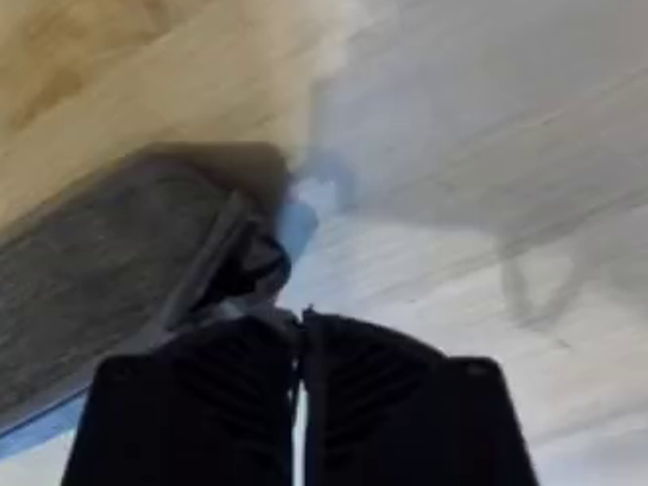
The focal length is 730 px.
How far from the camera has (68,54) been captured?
11.35 inches

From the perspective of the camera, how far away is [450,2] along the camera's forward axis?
0.254 m

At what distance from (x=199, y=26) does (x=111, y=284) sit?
0.102 m

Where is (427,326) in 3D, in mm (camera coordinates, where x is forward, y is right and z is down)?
(312, 44, 36)

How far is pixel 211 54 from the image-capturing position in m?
0.278

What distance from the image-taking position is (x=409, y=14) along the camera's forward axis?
0.258 meters

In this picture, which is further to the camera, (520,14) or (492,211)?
(492,211)

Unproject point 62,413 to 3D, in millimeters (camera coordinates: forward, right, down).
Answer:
(231, -85, 56)

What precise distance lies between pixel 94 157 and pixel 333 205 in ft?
0.344

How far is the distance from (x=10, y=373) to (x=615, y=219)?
0.227 metres

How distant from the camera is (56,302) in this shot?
264mm

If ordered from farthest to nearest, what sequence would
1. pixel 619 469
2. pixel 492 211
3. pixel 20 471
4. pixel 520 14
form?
pixel 20 471
pixel 619 469
pixel 492 211
pixel 520 14

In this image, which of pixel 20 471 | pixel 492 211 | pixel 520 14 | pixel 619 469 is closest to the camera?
pixel 520 14

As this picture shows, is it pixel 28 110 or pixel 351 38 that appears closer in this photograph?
pixel 351 38

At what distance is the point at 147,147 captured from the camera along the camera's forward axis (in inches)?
11.78

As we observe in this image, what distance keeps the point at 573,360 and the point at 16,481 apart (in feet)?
1.029

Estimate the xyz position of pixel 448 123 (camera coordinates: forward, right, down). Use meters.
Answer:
(0.272, 0.046, -0.044)

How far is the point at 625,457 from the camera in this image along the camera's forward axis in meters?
0.322

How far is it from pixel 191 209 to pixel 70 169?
0.077 m

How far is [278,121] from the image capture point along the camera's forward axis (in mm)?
284

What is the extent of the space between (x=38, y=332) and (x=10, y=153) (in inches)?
3.81

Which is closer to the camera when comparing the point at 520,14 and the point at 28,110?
the point at 520,14

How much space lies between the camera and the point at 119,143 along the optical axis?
301 mm
